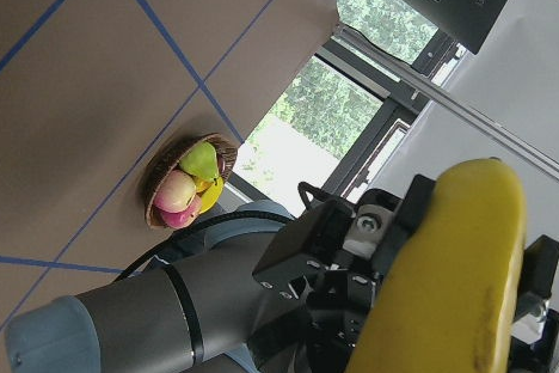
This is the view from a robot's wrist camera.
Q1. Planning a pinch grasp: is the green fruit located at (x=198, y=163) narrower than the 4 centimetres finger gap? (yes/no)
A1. no

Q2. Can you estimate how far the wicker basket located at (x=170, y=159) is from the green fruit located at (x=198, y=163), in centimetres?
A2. approx. 5.3 centimetres

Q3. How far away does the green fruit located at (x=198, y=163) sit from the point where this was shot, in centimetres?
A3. approx. 105.4 centimetres

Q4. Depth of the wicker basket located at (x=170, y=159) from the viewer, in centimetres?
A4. approx. 103.3 centimetres

